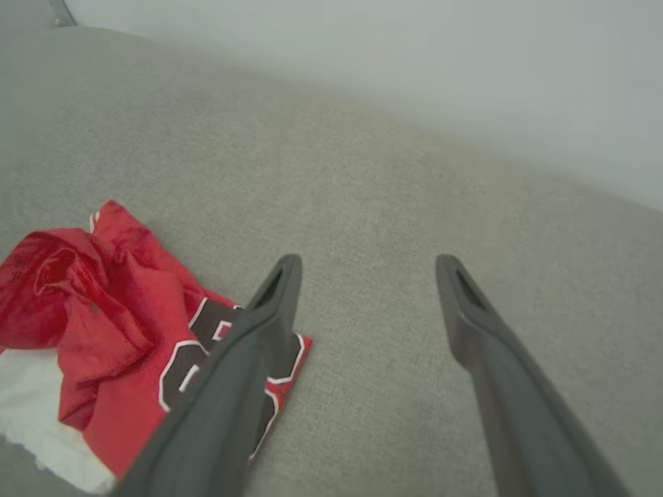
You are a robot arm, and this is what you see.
[request] how far away is the spot at [234, 133] from the camera in this shot
Report lengths in centimeters.
[reply] 39.9
[request] From this vantage point, how far off is the garment at [103, 324] (centimeters)?
[reply] 22.0
[request] Distance between the spot at [613, 180] and the garment at [103, 324] please
Report lengths in centimeters.
[reply] 67.3
[request] How far is the spot at [217, 27] from where the picture was taken (centimeters)?
[reply] 67.2
[request] Distance, the spot at [254, 277] to the spot at [200, 330] (centimeters)?
[reply] 6.5
